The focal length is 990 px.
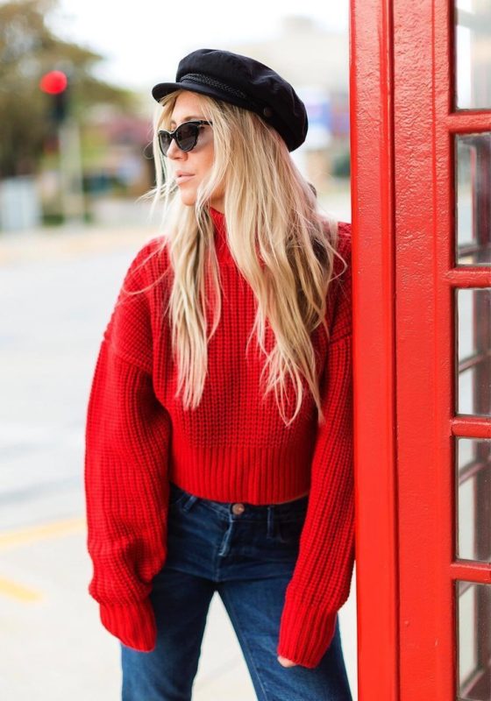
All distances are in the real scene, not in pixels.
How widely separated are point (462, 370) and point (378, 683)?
0.58m

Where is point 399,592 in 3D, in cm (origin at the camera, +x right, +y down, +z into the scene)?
(26, 41, 168)

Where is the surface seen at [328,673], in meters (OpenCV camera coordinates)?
(0.16, 0.61, 1.89)

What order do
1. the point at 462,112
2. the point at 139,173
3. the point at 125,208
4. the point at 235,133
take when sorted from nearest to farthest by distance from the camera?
the point at 462,112
the point at 235,133
the point at 125,208
the point at 139,173

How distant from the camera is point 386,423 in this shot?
1640 mm

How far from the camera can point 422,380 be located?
1603mm

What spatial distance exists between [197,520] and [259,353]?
1.17 feet

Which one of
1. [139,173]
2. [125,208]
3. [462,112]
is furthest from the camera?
[139,173]

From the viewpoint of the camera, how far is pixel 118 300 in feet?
6.36

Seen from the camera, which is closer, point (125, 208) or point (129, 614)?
point (129, 614)

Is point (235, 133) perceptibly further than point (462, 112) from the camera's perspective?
Yes

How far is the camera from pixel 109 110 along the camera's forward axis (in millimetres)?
36500

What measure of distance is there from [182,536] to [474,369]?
68cm

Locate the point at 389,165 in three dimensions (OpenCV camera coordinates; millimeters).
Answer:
(229, -294, 1575)

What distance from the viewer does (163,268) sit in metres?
1.90

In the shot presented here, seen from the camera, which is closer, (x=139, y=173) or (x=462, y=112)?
(x=462, y=112)

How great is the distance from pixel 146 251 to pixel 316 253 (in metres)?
0.33

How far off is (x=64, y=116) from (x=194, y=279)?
22.6 m

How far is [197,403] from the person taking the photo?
71.6 inches

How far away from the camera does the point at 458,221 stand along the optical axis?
61.1 inches

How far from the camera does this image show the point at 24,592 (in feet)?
13.1

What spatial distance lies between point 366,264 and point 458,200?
0.59 ft

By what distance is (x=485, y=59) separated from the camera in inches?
60.9
